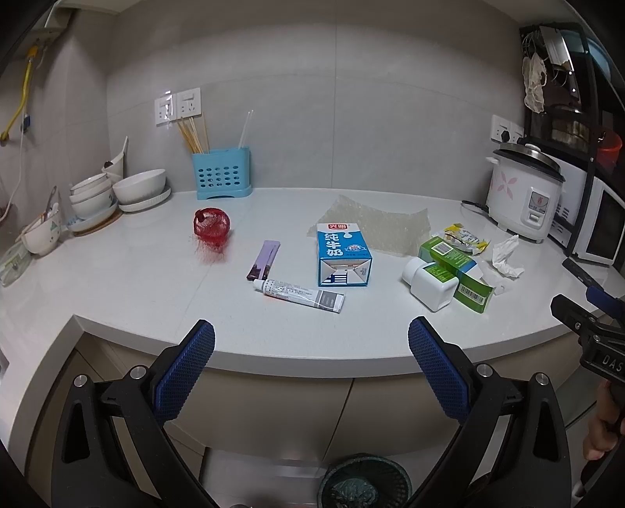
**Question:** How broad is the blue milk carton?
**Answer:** Measured across, the blue milk carton comes to 2.5 inches.

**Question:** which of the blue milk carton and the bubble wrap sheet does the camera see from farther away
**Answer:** Comparing the bubble wrap sheet and the blue milk carton, the more distant object is the bubble wrap sheet.

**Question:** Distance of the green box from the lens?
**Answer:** The distance from the camera to the green box is 9.9 inches.

